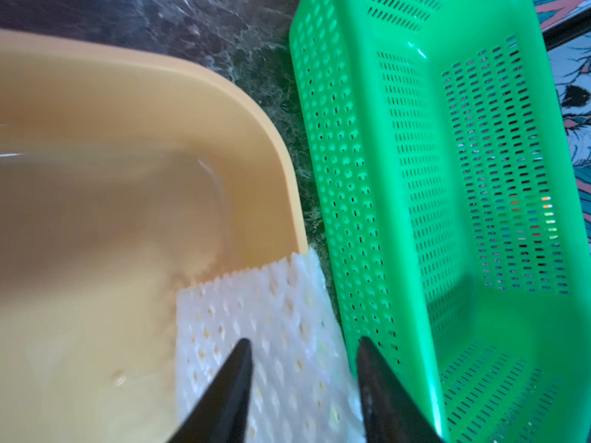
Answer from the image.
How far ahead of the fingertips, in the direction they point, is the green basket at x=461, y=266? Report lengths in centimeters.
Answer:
Approximately 17.5 cm.
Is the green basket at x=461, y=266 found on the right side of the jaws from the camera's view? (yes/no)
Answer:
Yes.
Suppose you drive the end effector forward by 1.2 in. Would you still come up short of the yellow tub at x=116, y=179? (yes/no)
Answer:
Yes.
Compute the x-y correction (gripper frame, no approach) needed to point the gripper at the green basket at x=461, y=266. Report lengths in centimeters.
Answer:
18.5 cm right, 10.8 cm down.
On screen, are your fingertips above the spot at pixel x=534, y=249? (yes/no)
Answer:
No.
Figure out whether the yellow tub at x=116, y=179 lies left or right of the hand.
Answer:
Left.
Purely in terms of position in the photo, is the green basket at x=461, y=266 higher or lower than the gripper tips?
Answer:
Higher.
